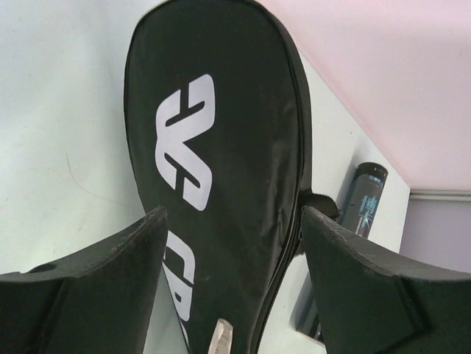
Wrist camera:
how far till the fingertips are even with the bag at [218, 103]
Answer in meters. approx. 0.107 meters
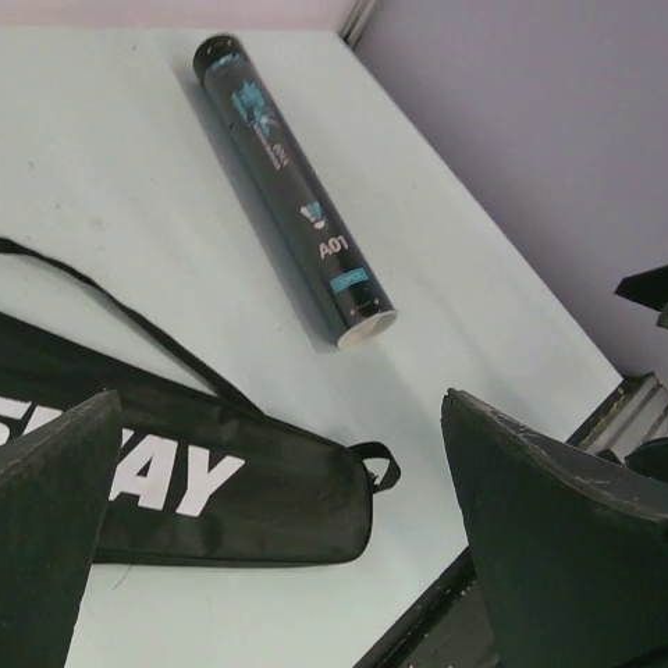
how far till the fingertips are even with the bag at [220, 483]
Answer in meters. approx. 0.091 meters
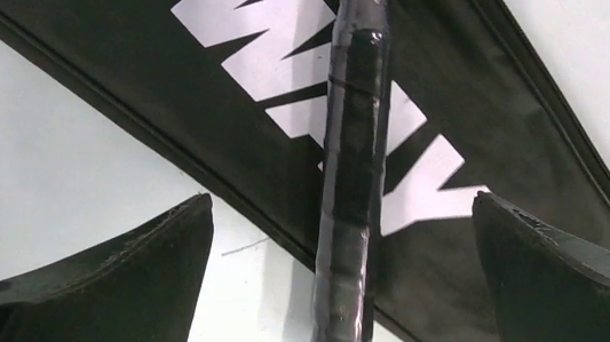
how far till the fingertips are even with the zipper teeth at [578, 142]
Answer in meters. approx. 0.050 meters
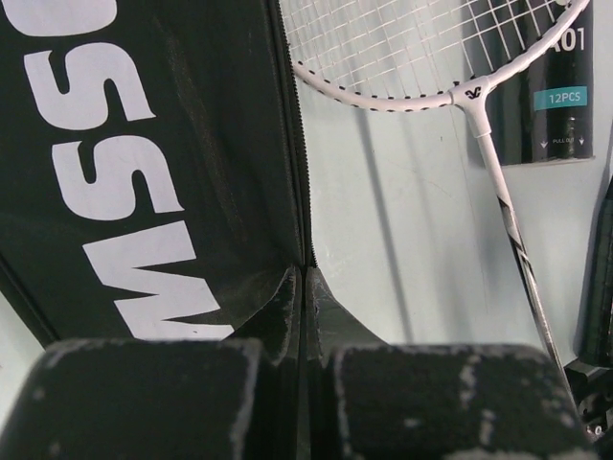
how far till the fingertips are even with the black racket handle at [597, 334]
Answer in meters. approx. 0.077 meters
